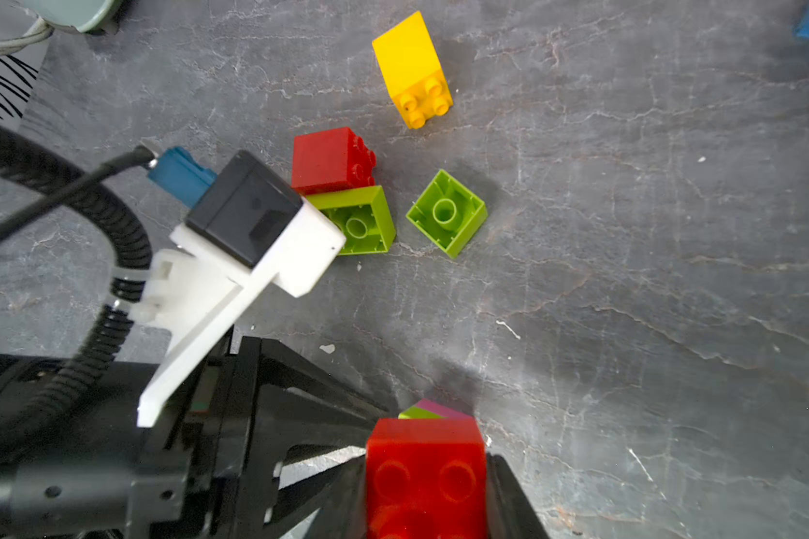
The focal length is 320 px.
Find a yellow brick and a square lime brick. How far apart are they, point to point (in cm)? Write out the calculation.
Yellow brick: pixel (409, 63), depth ~ 18.2 cm
Square lime brick: pixel (354, 208), depth ~ 19.0 cm
Difference in the image plane ~ 8.1 cm
Depth difference = 19.0 - 18.2 = 0.8 cm
Straight-line distance = sqrt(difference in the image plane**2 + depth difference**2) = sqrt(8.1**2 + 0.8**2) = 8.1 cm
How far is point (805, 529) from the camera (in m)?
0.136
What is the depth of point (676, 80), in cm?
16.8
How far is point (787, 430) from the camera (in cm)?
14.1
